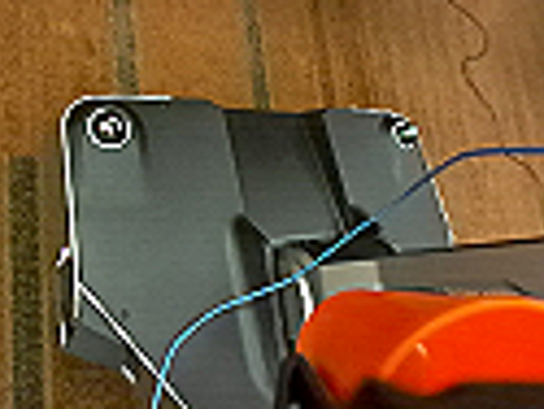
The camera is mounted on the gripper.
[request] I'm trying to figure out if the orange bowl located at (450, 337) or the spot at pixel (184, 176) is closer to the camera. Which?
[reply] the orange bowl located at (450, 337)
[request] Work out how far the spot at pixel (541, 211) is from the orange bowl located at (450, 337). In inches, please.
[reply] around 68.0 inches
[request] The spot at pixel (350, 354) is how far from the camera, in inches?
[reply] around 5.4 inches
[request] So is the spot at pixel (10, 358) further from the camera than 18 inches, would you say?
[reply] yes
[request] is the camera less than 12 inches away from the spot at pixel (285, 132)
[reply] no
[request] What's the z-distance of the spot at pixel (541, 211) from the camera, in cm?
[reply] around 157.3 centimetres
